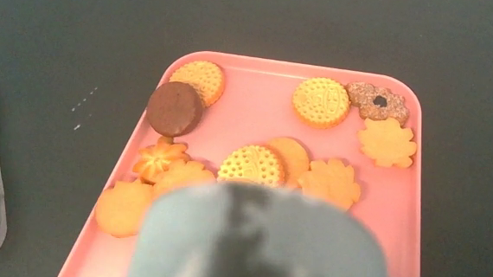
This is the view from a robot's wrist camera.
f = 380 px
Which way should the camera turn, right or left, for the orange cookie near (388, 147) to still be visible after whatever is at the centre of the current view has left the frame?
right
Which direction would be a mistaken instruction for sliding from the dark brown cookie near (175, 108) over to the orange cookie near (388, 147) in this image, right or left?
left
